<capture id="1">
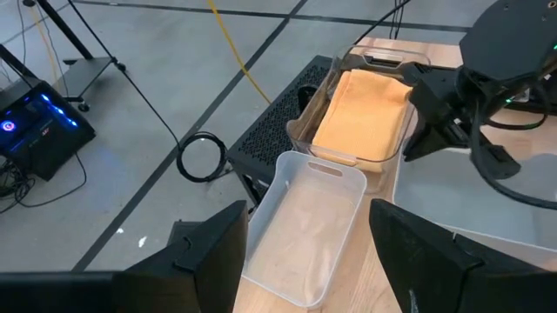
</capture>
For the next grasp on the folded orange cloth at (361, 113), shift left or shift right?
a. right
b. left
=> a. right
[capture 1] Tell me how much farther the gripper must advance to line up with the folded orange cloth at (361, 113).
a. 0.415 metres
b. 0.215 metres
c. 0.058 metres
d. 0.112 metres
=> a. 0.415 metres
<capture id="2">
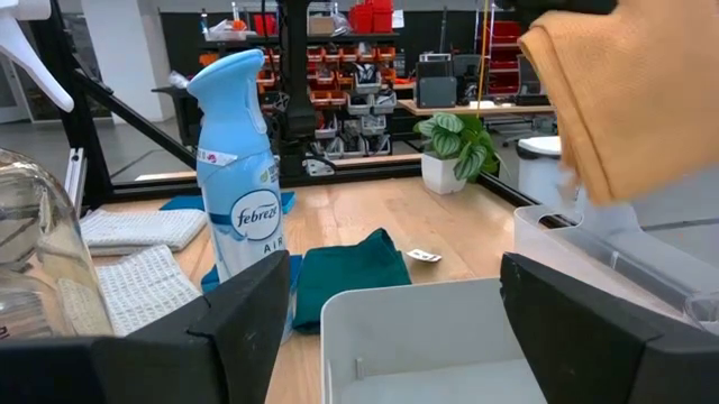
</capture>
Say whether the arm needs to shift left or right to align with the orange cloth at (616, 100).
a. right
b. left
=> a. right
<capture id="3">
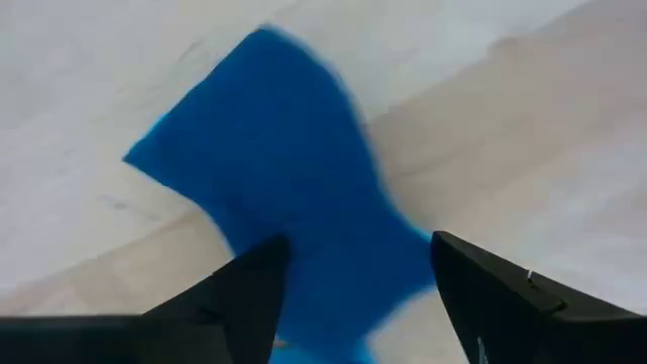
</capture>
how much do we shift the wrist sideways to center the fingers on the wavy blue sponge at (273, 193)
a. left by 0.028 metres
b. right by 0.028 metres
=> a. left by 0.028 metres
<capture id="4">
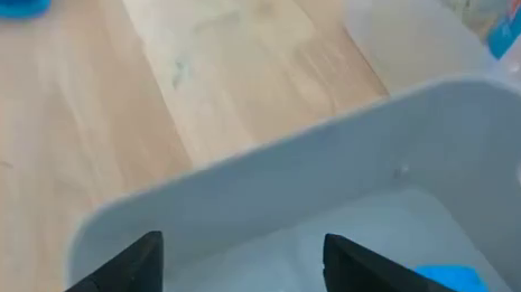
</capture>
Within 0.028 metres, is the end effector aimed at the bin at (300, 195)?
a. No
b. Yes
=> a. No
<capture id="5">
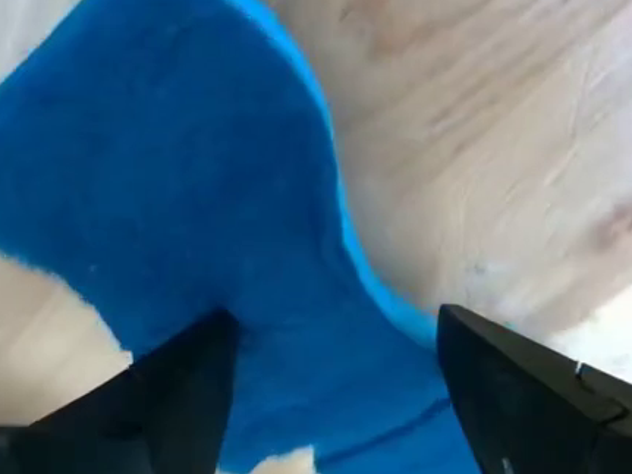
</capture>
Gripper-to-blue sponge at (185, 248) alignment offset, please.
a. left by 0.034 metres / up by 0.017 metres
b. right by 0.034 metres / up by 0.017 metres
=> a. left by 0.034 metres / up by 0.017 metres
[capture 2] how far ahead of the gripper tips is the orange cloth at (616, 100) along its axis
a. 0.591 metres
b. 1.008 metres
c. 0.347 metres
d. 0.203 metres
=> d. 0.203 metres
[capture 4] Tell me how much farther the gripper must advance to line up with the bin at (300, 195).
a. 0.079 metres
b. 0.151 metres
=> a. 0.079 metres
